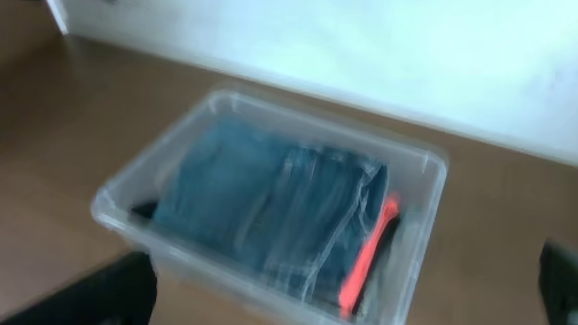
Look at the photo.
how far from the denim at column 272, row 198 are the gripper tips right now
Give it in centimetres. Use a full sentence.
Measured at the fingertips, my distance to the denim at column 272, row 198 is 42.1 cm.
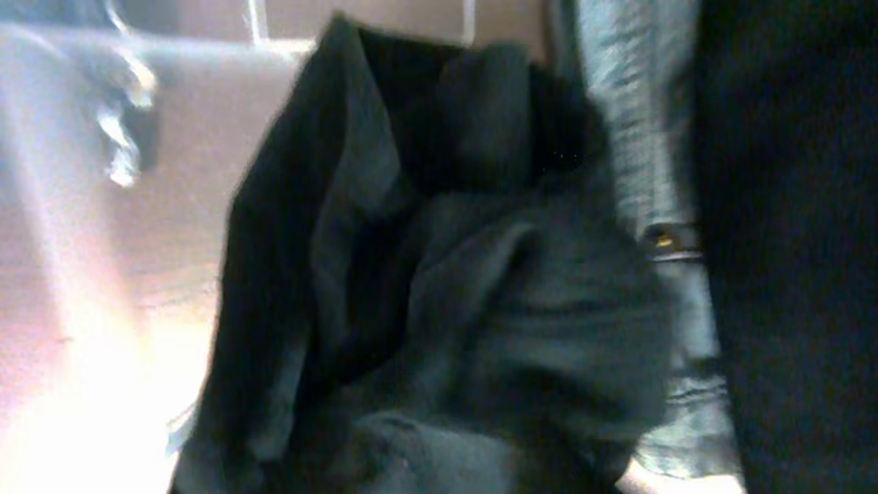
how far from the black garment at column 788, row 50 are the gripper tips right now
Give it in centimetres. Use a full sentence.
Measured at the fingertips, my distance to the black garment at column 788, row 50 is 10.6 cm.
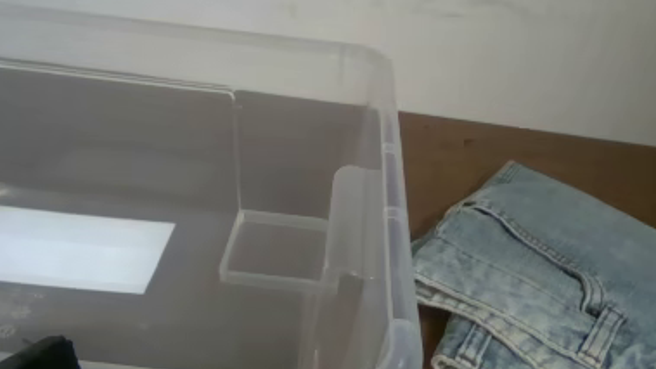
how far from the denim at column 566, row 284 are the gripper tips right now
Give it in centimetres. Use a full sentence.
Measured at the fingertips, my distance to the denim at column 566, row 284 is 29.2 cm.
